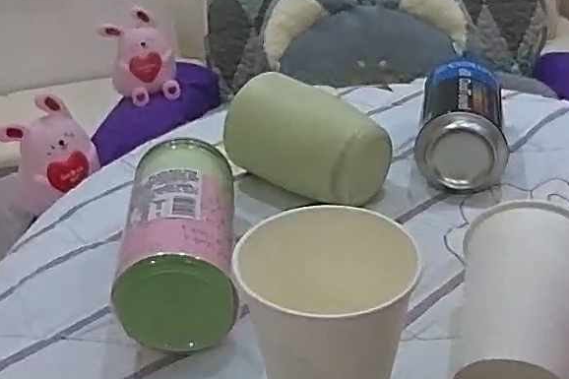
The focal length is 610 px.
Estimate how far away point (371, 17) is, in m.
1.00
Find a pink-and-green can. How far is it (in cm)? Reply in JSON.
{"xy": [178, 248], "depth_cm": 28.5}
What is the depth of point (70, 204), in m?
0.45
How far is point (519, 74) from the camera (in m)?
1.10
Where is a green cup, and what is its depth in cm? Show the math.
Location: (304, 139)
Opposite edges: (228, 109), (388, 171)
Apparent size = sqrt((388 - 228)^2 + (171 - 109)^2) = 172 px
Real size ≈ 12.1 cm
Depth = focal length * real size / apparent size = 610 * 12.1 / 172 = 42.9 cm
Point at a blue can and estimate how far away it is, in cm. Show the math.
Location: (459, 122)
Opposite edges: (420, 125), (503, 125)
Apparent size = 503 - 420 = 83 px
Real size ≈ 5.6 cm
Depth = focal length * real size / apparent size = 610 * 5.6 / 83 = 41.2 cm
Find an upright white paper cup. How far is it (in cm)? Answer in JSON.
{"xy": [330, 319], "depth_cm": 20.6}
